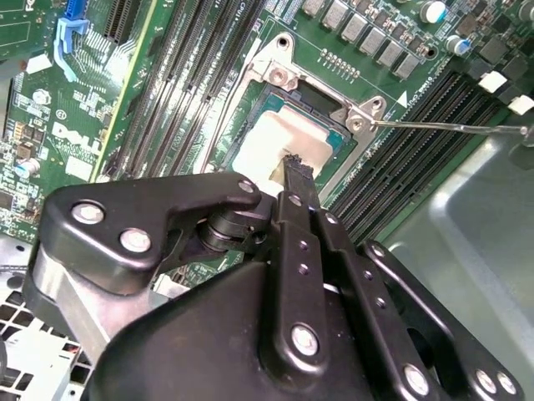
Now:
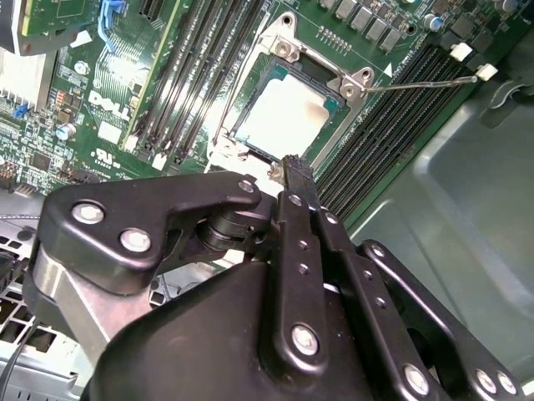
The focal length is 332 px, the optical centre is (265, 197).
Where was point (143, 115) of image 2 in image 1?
[116, 151]
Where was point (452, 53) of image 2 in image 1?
[481, 83]
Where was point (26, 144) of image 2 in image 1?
out of view
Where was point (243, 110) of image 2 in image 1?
[232, 145]
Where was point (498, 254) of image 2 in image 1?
out of view
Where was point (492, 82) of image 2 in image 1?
[526, 115]
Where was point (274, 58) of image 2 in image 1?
[267, 86]
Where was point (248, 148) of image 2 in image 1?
hidden
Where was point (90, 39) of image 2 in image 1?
[50, 64]
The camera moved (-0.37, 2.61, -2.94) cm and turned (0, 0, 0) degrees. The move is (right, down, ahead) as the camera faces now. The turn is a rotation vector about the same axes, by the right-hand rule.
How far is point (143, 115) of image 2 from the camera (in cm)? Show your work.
Same point in image 1: (116, 151)
Lens distortion: small
With the camera's turn undone = (116, 151) rotated by (0, 0, 0) degrees = (116, 151)
Disparity in y = 151 - 115 = 36 px
Pixels from centre = 151 - 197 = -46 px
Depth = (focal length * move down - pixels from centre * move ahead) / disparity = (332 * 2.61 - (-46) * (-2.94)) / 36 = (866.52 - 135.24) / 36 = 731.28 / 36 = 20.3 cm
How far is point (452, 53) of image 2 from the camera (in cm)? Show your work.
Same point in image 1: (481, 83)
Lens distortion: small
With the camera's turn undone = (481, 83) rotated by (0, 0, 0) degrees = (481, 83)
Disparity in y = 83 - 53 = 30 px
Pixels from centre = 83 - 197 = -114 px
Depth = (focal length * move down - pixels from centre * move ahead) / disparity = (332 * 2.61 - (-114) * (-2.94)) / 30 = (866.52 - 335.16) / 30 = 531.36 / 30 = 17.7 cm
